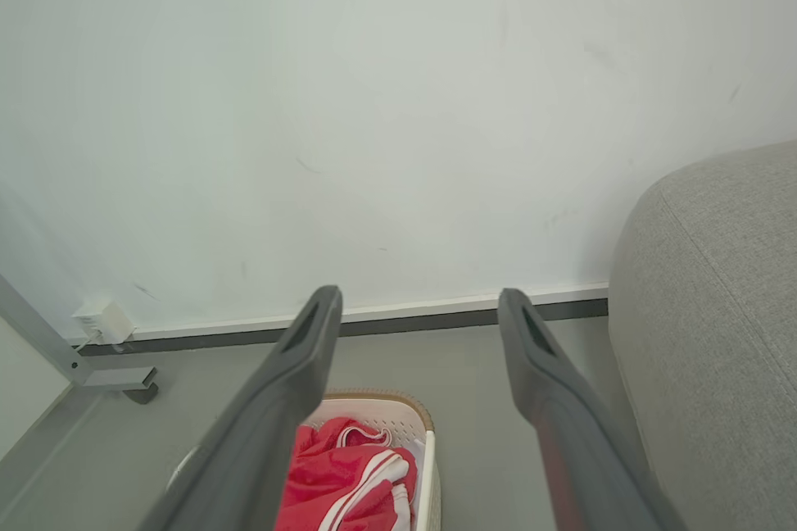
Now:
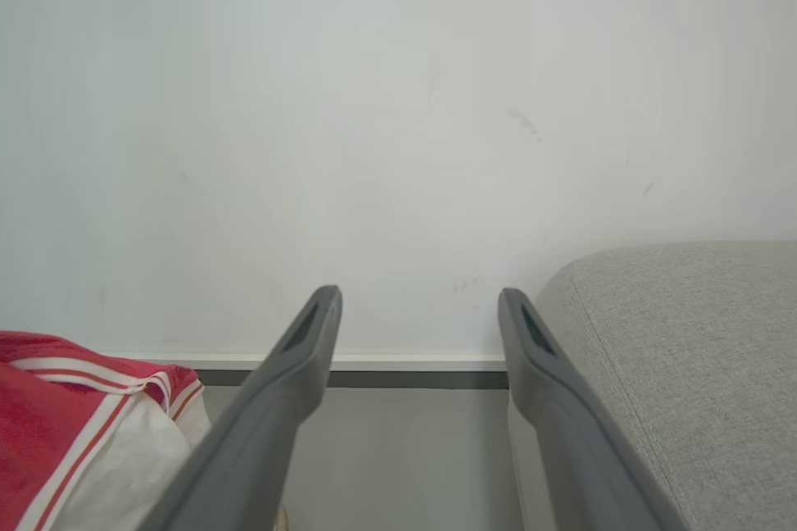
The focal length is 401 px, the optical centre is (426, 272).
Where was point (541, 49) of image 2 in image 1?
out of view
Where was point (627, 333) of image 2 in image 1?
[721, 227]
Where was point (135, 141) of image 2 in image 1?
[259, 135]
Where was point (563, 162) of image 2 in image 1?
[643, 82]
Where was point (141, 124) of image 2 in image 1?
[262, 120]
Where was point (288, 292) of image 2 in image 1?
[397, 246]
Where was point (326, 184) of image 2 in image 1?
[420, 144]
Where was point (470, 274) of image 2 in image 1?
[560, 206]
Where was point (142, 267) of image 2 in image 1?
[276, 242]
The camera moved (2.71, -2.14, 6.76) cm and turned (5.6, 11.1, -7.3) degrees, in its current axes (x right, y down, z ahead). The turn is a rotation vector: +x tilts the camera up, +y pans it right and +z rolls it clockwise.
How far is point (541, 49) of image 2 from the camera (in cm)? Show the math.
In image 1: out of view, so can't triangulate
Depth ~ 42.2 cm
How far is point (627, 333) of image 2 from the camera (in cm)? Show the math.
In image 1: (721, 227)
Lens distortion: small
Corrected for the turn = (721, 227) rotated by (-5.6, -11.1, 7.3) degrees = (615, 298)
Parallax in y = 298 - 333 = -35 px
Pixels from centre = 298 - 272 = 26 px
Depth = (focal length * move down - pixels from centre * move ahead) / parallax = (401 * (-2.14) - 26 * 6.76) / (-35) = (-858.14 - 175.76) / (-35) = -1033.9 / (-35) = 29.5 cm
